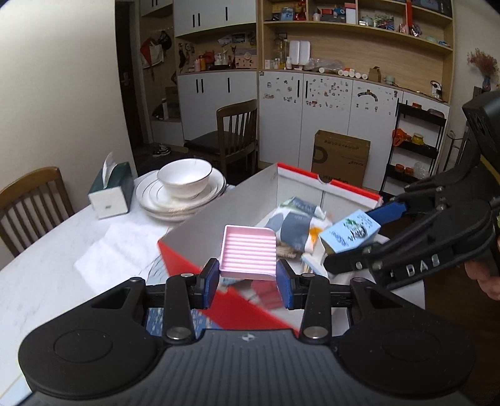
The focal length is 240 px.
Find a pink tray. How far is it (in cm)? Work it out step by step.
Location: (249, 248)
Endpoints: (221, 250), (275, 255)
Size in pixels = √((275 − 221)² + (255 − 250)²) = 54 px
Actual size ≈ 4.1 cm
Distance = focal length × actual size ÷ size in pixels = 240 × 4.1 ÷ 54 = 18.2 cm
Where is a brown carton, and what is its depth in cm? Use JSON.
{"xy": [341, 157], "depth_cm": 167.1}
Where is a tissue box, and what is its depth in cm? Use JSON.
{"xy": [356, 230], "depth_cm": 19.7}
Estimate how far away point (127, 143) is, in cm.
121.3
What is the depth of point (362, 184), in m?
1.83
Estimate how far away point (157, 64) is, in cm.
239.9
